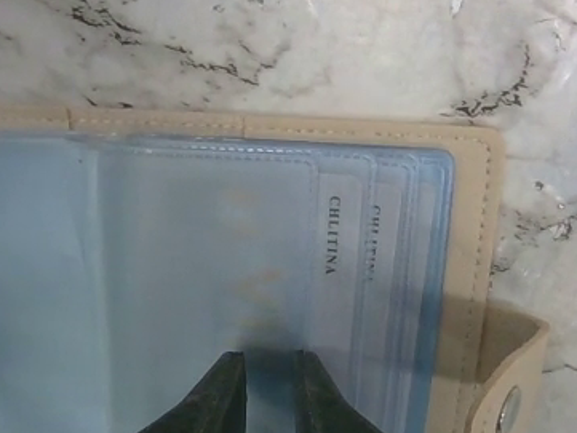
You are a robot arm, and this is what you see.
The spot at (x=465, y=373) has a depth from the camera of 15.0 centimeters.
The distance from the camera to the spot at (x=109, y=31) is 15.2 centimeters.
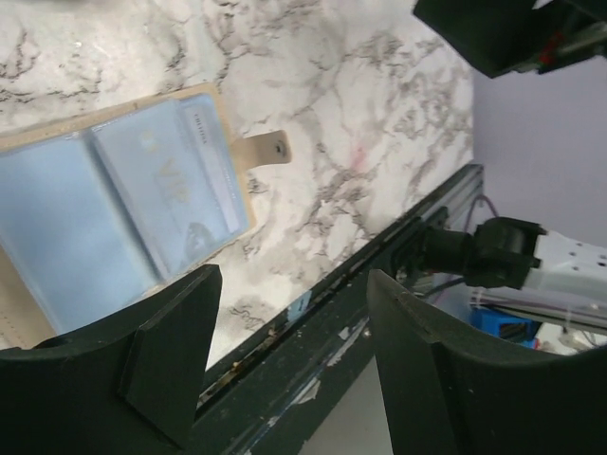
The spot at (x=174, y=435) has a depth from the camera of 10.3 centimeters.
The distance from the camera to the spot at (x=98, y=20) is 18.3 centimeters.
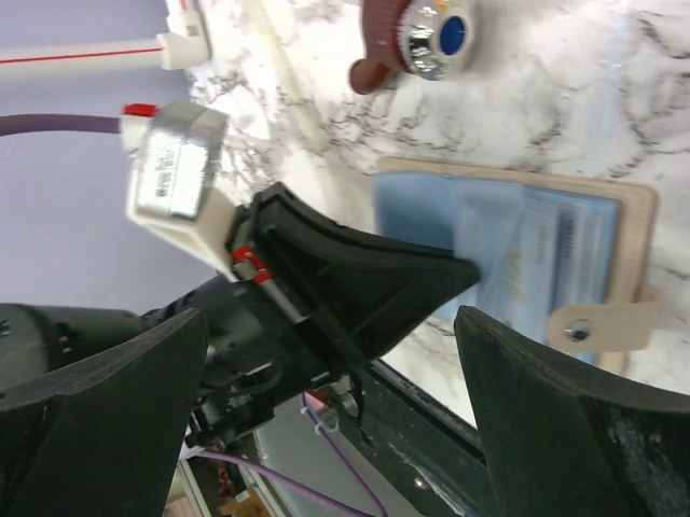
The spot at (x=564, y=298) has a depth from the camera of 19.9 centimeters.
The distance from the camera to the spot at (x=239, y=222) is 20.8 centimeters.
